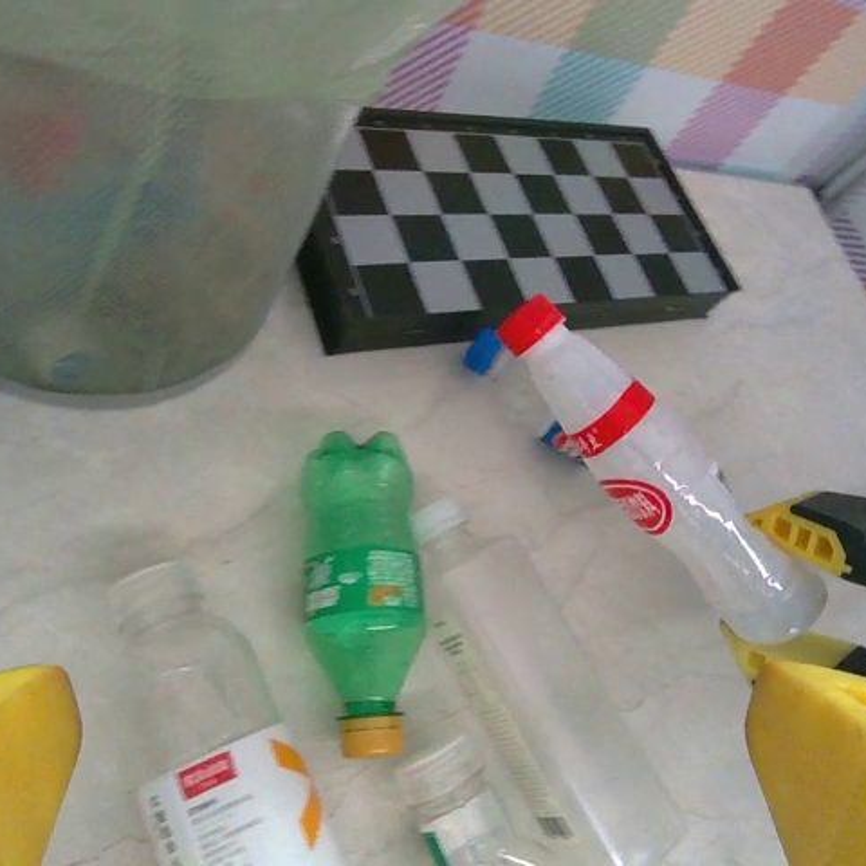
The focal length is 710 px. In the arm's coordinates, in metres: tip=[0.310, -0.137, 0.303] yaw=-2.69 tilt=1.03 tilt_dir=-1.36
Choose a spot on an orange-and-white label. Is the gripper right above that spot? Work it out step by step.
Orange-and-white label: at (219, 767)
Spot straight below the gripper: (202, 798)
Gap right in the picture ≈ 0.005 m
Gap up in the picture ≈ 0.011 m
Picture right, in the arm's axes = (cos(yaw), sin(yaw)) = (cos(-2.69), sin(-2.69)) = (-0.900, -0.436)
Picture up, in the arm's axes = (-sin(yaw), cos(yaw)) = (0.436, -0.900)
Move = gap right · picture right + gap up · picture up = 0.005 · (-0.900, -0.436) + 0.011 · (0.436, -0.900) = (0.000, -0.012) m
Target = tip + move = (0.310, -0.137) + (0.000, -0.012) = (0.310, -0.149) m
Distance to move = √(0.000² + (-0.012)²) = 0.012 m
Lined up (within 0.02 m)? 0.012 < 0.02, so yes
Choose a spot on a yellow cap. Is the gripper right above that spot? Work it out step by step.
Yellow cap: at (372, 738)
Spot straight below the gripper: (202, 798)
Gap right in the picture ≈ 0.075 m
Gap up in the picture ≈ 0.027 m
Picture right, in the arm's axes = (cos(yaw), sin(yaw)) = (cos(-2.69), sin(-2.69)) = (-0.900, -0.436)
Picture up, in the arm's axes = (-sin(yaw), cos(yaw)) = (0.436, -0.900)
Move = gap right · picture right + gap up · picture up = 0.075 · (-0.900, -0.436) + 0.027 · (0.436, -0.900) = (-0.056, -0.057) m
Target = tip + move = (0.310, -0.137) + (-0.056, -0.057) = (0.254, -0.194) m
Distance to move = √((-0.056)² + (-0.057)²) = 0.080 m
Lined up (within 0.02 m)? 0.080 ≥ 0.02, so no
